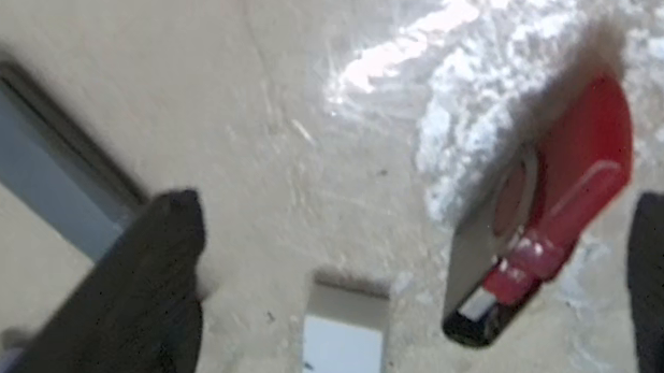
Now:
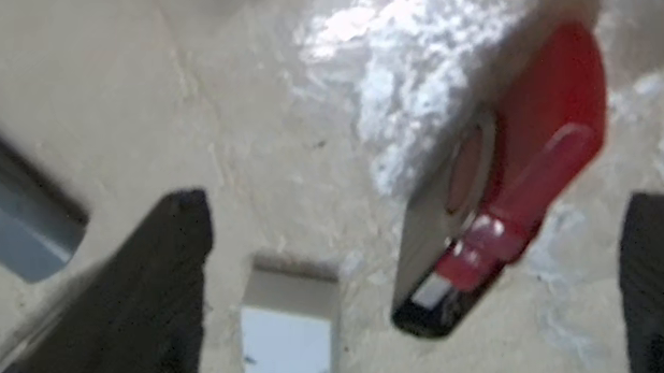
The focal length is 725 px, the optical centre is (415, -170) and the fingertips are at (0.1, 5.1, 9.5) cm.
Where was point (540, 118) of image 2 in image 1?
[577, 155]
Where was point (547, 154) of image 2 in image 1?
[581, 187]
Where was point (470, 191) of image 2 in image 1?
[514, 216]
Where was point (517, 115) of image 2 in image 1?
[556, 153]
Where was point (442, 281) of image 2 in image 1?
[487, 295]
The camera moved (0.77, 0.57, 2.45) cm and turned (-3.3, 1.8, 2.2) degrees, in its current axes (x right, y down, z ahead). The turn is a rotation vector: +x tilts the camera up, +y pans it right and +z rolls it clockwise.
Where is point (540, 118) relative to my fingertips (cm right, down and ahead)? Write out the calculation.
In image 1: (577, 155)
Lens distortion: small
Without the rotation = (577, 155) rotated by (3.3, -1.8, -2.2) degrees = (561, 98)
Shift in x = 561 − 540 = 21 px
Pixels from centre = 561 − 415 = 146 px
Depth = (focal length × move right − pixels from centre × move ahead) / shift = (725 × 0.77 − 146 × 2.45) / 21 = (558.25 − 357.7) / 21 = 200.55 / 21 = 9.6 cm
Right of the camera ≈ 1.6 cm
Down from the camera ≈ 3.5 cm
From the fingertips = (right, down, depth) − fingertips = (1.6, 3.5, 9.6) − (0.1, 5.1, 9.5) = (1.5, -1.6, 0.1) cm
Is that point where the fingertips would close? maybe
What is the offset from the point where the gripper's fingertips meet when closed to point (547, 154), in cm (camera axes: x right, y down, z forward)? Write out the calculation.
In image 1: (581, 187)
Lens distortion: small, but non-square pixels can throw off triangulation
Depth ≈ 9.8 cm
Right of the camera ≈ 1.8 cm
Down from the camera ≈ 4.1 cm
From the fingertips = (right, down, depth) − fingertips = (1.8, 4.1, 9.8) − (0.1, 5.1, 9.5) = (1.7, -1.0, 0.3) cm
Is that point where the fingertips would close? maybe
